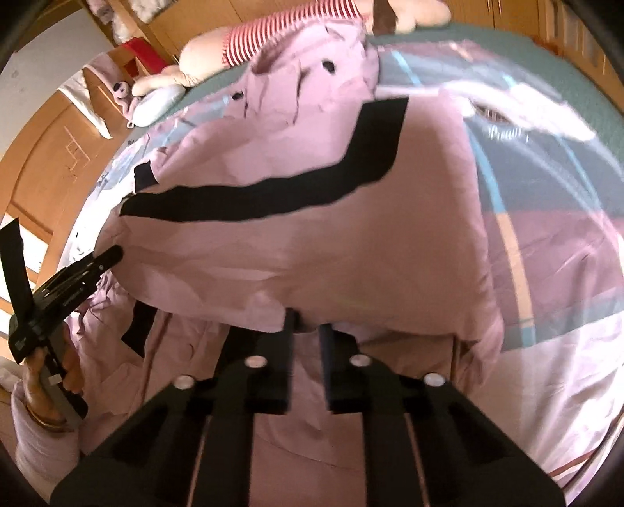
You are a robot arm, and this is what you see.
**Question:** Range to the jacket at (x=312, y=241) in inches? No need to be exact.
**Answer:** approximately 7 inches

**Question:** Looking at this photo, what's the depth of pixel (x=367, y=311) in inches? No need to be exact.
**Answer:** approximately 5 inches

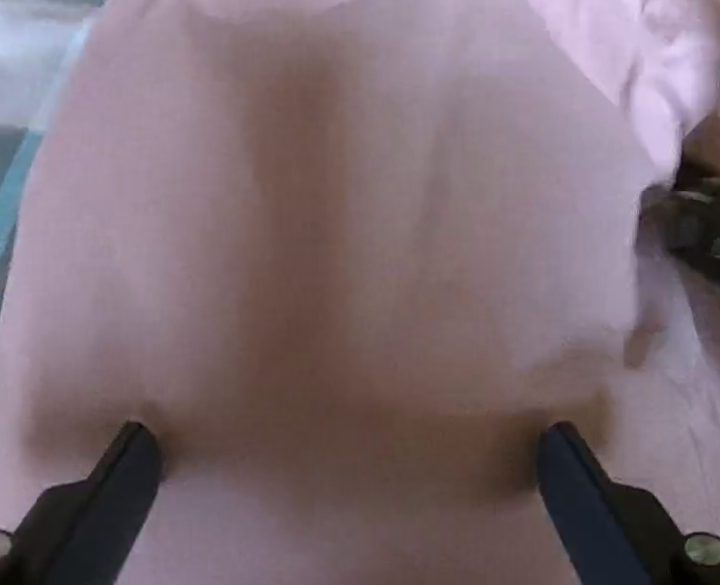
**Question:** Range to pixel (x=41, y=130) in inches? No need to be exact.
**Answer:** approximately 10 inches

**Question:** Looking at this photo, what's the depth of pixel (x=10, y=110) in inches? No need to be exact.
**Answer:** approximately 10 inches

